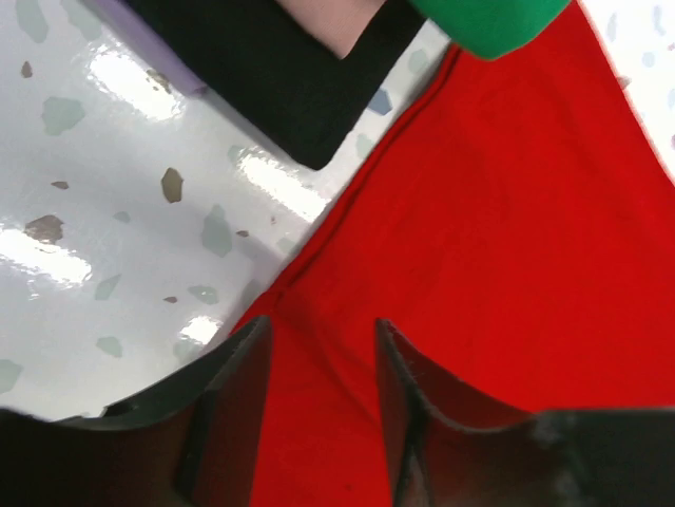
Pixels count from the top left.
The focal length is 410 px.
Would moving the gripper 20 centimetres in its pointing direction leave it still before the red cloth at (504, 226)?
no
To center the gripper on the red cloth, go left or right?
right
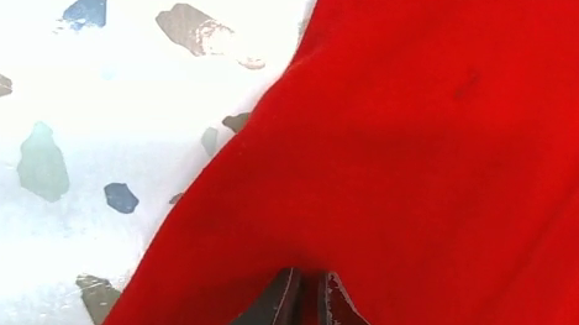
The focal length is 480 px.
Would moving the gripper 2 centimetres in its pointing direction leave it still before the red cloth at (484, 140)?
yes
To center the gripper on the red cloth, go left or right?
right
